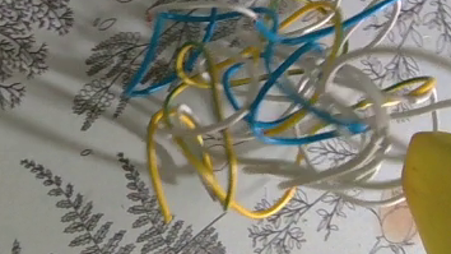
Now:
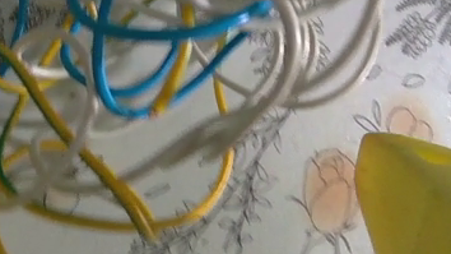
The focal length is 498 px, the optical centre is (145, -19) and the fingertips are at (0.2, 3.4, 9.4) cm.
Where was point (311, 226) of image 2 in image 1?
[380, 233]
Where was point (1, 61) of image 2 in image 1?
[196, 56]
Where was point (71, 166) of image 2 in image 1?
[210, 134]
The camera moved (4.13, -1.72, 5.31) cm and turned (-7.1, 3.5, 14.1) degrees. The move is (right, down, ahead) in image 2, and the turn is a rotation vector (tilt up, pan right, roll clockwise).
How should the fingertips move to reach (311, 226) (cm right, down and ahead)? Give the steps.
In image 1: (380, 233)
Lens distortion: small
Corrected for the turn = (380, 233) rotated by (7.1, -3.5, -14.1) degrees = (377, 99)
Parallax in y = 99 − 226 = -127 px
Pixels from centre = 99 − (-19) = 118 px
Depth = (focal length × move down − pixels from centre × move ahead) ÷ parallax = (498 × (-1.72) − 118 × 5.31) ÷ (-127) = (-856.56 − 626.58) ÷ (-127) = -1483.14 ÷ (-127) = 11.7 cm
Right of the camera = (x − centre x) × depth ÷ focal length = (311 − 145) × 11.7 ÷ 498 = 3.9 cm
Down from the camera = (y − centre y) × depth ÷ focal length = (226 − (-19)) × 11.7 ÷ 498 = 5.8 cm
From the fingertips = (right, down, depth) − fingertips = (3.9, 5.8, 11.7) − (0.2, 3.4, 9.4) = (3.7, 2.4, 2.3) cm
Between the fingers? no
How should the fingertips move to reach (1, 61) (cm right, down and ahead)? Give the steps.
In image 1: (196, 56)
Lens distortion: small
Corrected for the turn = (196, 56) rotated by (7.1, -3.5, -14.1) degrees = (174, -17)
Parallax in x = 174 − 1 = 173 px
Pixels from centre = 174 − 145 = 29 px
Depth = (focal length × move right − pixels from centre × move ahead) ÷ parallax = (498 × 4.13 − 29 × 5.31) ÷ 173 = (2056.74 − 153.99) ÷ 173 = 1902.75 ÷ 173 = 11.0 cm
Right of the camera = (x − centre x) × depth ÷ focal length = (1 − 145) × 11.0 ÷ 498 = -3.2 cm
Down from the camera = (y − centre y) × depth ÷ focal length = (61 − (-19)) × 11.0 ÷ 498 = 1.8 cm
From the fingertips = (right, down, depth) − fingertips = (-3.2, 1.8, 11.0) − (0.2, 3.4, 9.4) = (-3.4, -1.6, 1.6) cm
Between the fingers? no
